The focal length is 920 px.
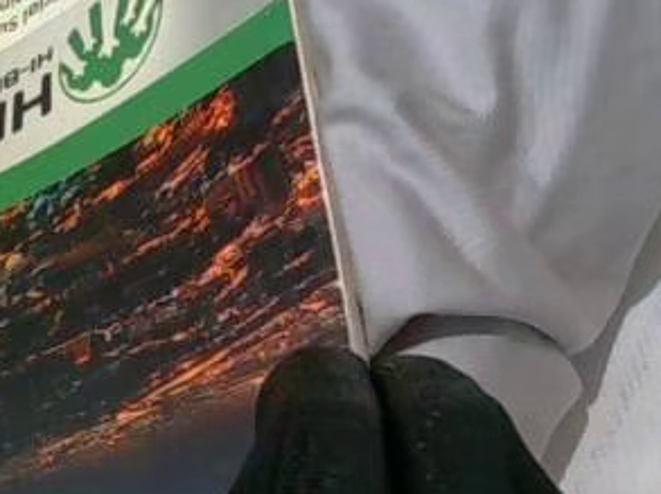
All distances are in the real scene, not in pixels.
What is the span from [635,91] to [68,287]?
94 millimetres

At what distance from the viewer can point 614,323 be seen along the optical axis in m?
0.152

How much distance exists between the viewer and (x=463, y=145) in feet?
0.396

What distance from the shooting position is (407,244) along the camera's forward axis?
0.385ft

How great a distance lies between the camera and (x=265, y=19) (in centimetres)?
14.7

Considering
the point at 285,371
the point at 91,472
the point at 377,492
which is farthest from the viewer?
the point at 91,472

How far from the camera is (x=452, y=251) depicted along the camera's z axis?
11.8cm

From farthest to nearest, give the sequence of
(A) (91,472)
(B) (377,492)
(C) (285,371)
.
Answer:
(A) (91,472) → (C) (285,371) → (B) (377,492)

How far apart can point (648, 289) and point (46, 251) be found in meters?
0.103

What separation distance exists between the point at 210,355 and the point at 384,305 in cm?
2.9

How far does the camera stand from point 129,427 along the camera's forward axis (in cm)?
13.2

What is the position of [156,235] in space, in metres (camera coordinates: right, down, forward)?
(-0.028, -0.001, 0.145)

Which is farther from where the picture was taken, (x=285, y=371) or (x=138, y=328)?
(x=138, y=328)

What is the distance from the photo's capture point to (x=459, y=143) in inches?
4.76

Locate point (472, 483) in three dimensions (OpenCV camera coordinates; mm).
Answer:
(11, 19, 72)

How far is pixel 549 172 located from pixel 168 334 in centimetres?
6.0

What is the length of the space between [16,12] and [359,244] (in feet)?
0.364

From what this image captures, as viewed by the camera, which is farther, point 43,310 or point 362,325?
point 43,310

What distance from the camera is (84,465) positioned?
0.438 feet

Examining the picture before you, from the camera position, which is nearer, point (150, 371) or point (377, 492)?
point (377, 492)

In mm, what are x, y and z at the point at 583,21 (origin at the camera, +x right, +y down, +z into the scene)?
(35, -31, 128)

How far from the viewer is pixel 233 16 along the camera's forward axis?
15.1cm
